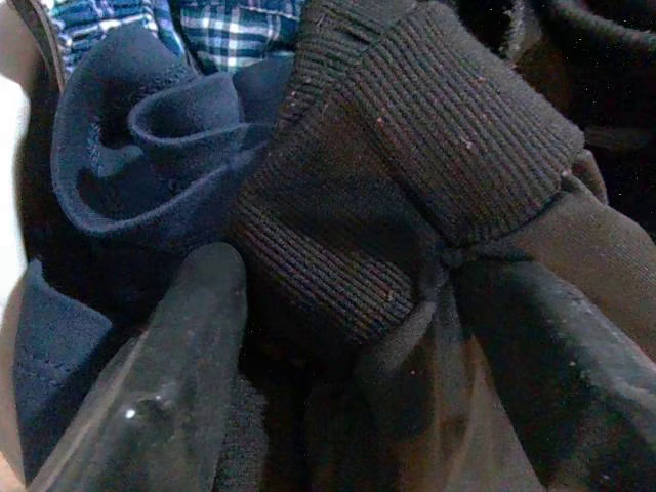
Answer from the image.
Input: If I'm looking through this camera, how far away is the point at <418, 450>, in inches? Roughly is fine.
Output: 4 in or so.
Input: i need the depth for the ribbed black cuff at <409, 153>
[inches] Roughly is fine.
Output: It's 3 in away.
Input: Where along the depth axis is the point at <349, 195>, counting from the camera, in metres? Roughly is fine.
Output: I'd say 0.09 m.
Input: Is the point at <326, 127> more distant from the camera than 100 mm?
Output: No
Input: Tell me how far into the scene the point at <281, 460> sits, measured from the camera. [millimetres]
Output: Approximately 99 mm.
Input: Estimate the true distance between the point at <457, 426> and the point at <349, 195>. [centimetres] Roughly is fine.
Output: About 6 cm apart.
